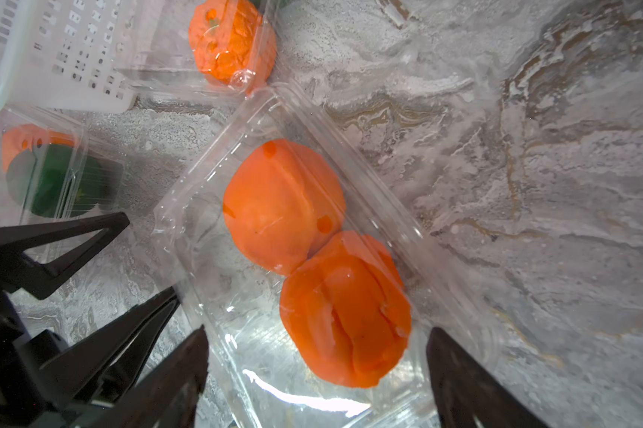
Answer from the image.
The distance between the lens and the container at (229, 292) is 22.0 centimetres.
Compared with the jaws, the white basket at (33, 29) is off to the left.
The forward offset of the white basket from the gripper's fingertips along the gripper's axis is 14.8 centimetres.
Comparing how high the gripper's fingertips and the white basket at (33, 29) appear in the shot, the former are lower.
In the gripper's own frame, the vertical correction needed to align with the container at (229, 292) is 7.8 centimetres down.
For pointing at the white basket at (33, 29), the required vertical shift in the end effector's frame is up.
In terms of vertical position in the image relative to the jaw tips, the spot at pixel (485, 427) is further down.
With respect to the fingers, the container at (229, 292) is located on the left.
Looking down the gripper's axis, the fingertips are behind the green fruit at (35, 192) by 12.8 centimetres.
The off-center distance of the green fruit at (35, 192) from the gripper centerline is 23.6 centimetres to the left.
